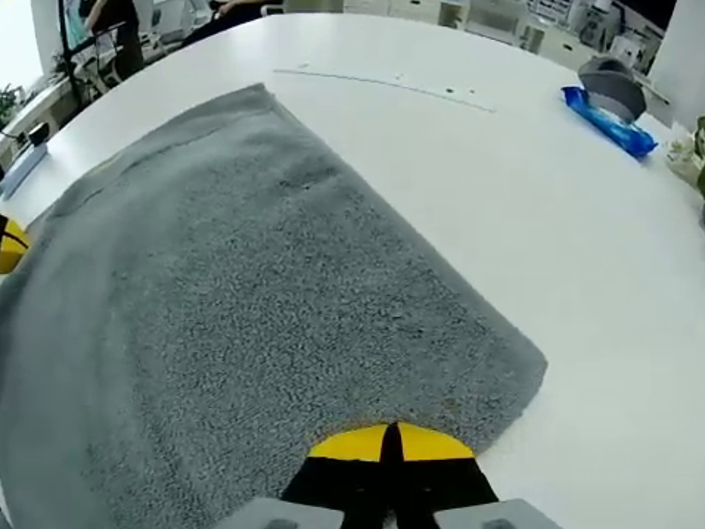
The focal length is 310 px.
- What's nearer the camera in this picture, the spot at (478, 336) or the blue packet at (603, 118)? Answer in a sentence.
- Between the spot at (478, 336) and the blue packet at (603, 118), the lens is nearest to the spot at (478, 336).
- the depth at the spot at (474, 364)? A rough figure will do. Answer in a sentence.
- The spot at (474, 364) sits 120 millimetres from the camera.
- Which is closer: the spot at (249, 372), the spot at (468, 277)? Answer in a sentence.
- The spot at (249, 372) and the spot at (468, 277) differ in depth, and the closer of them is the spot at (249, 372).
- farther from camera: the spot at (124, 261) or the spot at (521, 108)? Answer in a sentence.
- Comparing the spot at (521, 108) and the spot at (124, 261), the more distant object is the spot at (521, 108).
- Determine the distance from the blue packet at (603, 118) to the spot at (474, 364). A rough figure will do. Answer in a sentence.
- A straight line from the blue packet at (603, 118) to the spot at (474, 364) would be 459 millimetres long.
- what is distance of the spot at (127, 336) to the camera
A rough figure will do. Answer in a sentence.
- The range from the camera to the spot at (127, 336) is 127 millimetres.
